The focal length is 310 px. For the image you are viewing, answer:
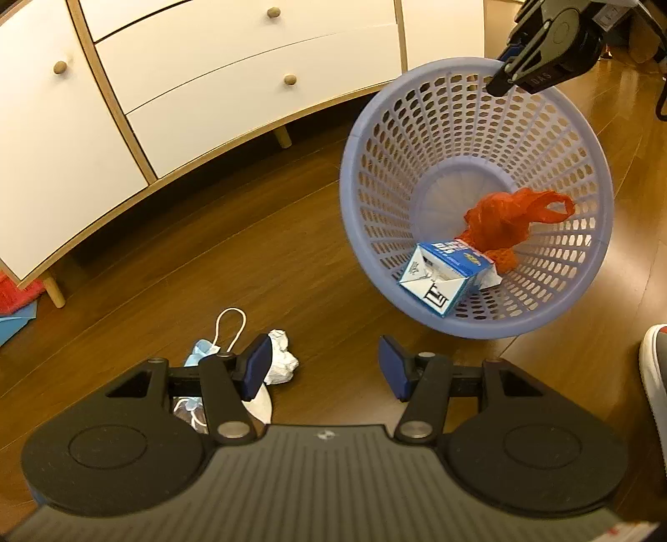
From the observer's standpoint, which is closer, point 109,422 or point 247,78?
point 109,422

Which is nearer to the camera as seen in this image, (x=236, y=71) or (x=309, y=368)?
(x=309, y=368)

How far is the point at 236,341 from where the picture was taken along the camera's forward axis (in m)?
0.395

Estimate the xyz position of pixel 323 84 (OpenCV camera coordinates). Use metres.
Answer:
(-0.005, -0.359, 0.559)

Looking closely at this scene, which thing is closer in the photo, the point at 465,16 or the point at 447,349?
the point at 447,349

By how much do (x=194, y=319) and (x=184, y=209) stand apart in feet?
1.026

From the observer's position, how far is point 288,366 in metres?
0.331

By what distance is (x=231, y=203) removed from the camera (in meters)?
0.610

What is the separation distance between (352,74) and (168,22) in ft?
1.284

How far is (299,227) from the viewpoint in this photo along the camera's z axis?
520mm

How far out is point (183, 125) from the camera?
0.467 metres

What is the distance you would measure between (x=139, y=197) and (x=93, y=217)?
0.102 meters

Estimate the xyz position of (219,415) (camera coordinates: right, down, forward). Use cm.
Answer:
(-2.5, 3.6, 6.4)

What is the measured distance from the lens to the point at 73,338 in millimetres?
452

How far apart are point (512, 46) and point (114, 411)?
0.341 meters

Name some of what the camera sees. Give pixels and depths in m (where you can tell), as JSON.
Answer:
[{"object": "perforated wall", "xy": [421, 125]}, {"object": "crumpled orange-red plastic bag", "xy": [509, 223], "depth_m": 0.291}, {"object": "brown wooden floor", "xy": [259, 250], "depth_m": 0.503}, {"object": "crumpled white paper ball", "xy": [284, 359], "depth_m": 0.334}]

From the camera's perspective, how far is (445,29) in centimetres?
59.0

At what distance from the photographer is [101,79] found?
32.7 centimetres
